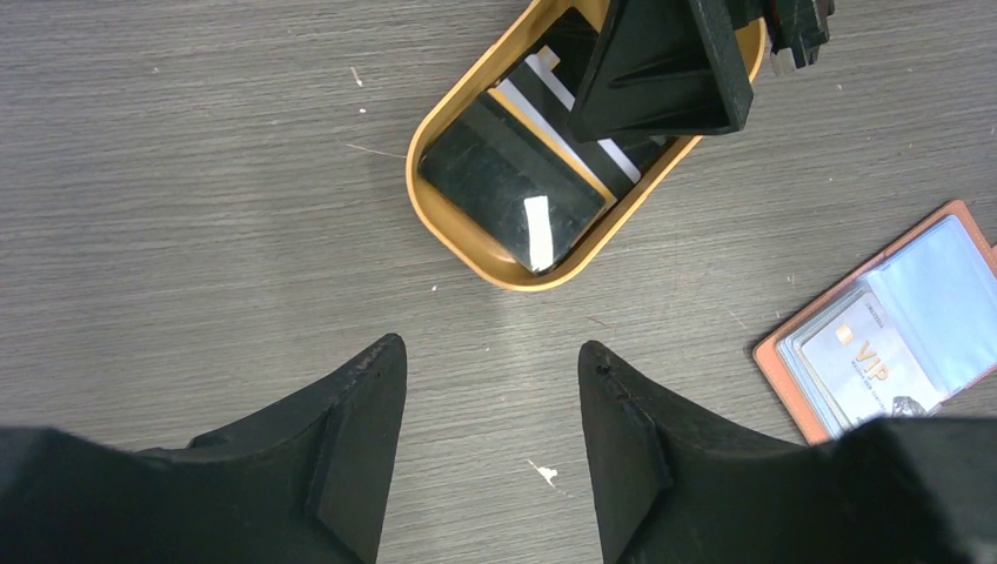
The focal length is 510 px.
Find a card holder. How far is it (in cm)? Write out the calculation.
Position in the image: (888, 346)
Opposite edges: (851, 274), (942, 400)
Size in the image = sqrt((942 - 851)**2 + (400 - 274)**2) = 155 px
Physical size ~ 9.5 cm
Distance = focal length * physical size / size in the image = 510 * 9.5 / 155 = 31.3 cm
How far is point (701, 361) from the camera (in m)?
0.300
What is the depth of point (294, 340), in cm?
27.8
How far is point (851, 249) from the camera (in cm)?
30.2
